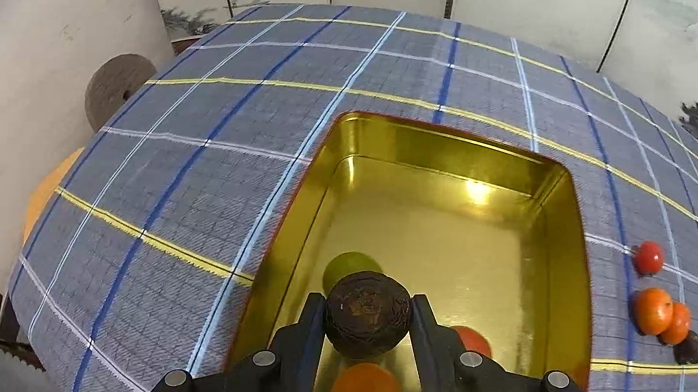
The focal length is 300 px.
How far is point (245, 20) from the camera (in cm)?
44.6
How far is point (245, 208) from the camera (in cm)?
21.6
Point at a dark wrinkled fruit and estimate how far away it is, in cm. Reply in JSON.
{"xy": [368, 315], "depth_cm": 10.7}
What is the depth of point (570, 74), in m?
0.369
